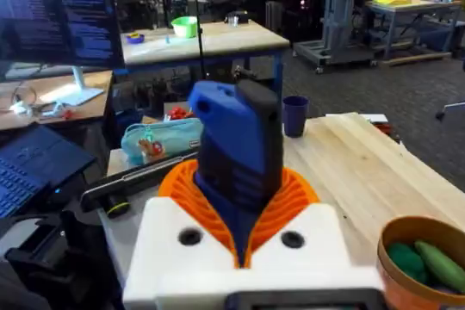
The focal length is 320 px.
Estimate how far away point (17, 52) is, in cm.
119.5
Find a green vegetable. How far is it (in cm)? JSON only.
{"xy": [430, 263], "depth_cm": 45.0}
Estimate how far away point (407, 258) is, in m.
0.46
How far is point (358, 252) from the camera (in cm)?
56.2
